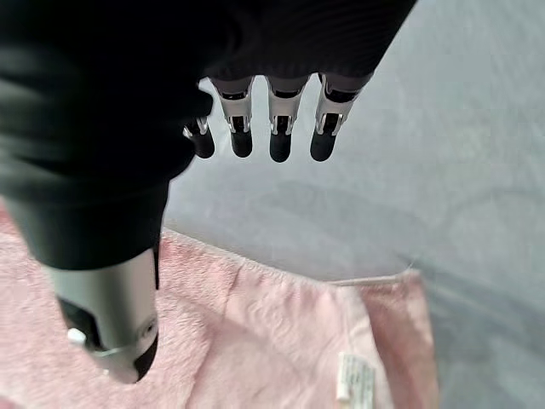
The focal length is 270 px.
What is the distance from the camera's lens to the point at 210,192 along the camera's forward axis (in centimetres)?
25.8

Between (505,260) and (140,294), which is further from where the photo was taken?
(505,260)

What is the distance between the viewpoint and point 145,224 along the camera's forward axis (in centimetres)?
7.0

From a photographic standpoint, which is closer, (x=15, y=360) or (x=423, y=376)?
(x=15, y=360)

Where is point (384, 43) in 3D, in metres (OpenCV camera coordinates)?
(0.033, -0.046, 0.072)

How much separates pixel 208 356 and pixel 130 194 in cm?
18.8

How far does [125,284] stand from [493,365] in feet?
1.29

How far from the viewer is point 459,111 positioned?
27.6 cm

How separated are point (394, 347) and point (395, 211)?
130mm

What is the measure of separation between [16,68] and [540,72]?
438 millimetres

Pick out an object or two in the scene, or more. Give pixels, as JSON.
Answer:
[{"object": "pink towel", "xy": [281, 341]}, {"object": "small white label", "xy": [349, 375]}]

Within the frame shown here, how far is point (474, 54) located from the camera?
0.28m

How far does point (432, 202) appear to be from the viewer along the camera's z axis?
27.8 cm

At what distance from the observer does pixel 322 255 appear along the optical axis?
270 millimetres

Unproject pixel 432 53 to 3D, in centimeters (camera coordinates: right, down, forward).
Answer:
(17.4, -16.4, 27.1)

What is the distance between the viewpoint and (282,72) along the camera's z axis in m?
0.08

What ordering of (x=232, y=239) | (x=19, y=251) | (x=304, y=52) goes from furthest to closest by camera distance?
(x=232, y=239), (x=19, y=251), (x=304, y=52)

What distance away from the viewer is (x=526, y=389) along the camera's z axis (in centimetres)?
29.7
